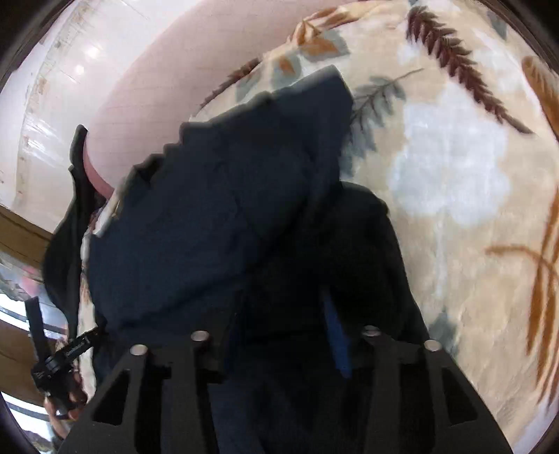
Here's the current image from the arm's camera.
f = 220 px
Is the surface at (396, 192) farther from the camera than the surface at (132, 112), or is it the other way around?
the surface at (132, 112)
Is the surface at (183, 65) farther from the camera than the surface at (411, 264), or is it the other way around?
the surface at (183, 65)
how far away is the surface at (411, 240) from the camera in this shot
about 0.095 m
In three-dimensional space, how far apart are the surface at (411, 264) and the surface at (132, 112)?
about 0.519 m
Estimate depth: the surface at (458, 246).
about 0.079 m
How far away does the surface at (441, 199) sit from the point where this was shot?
about 0.091 m
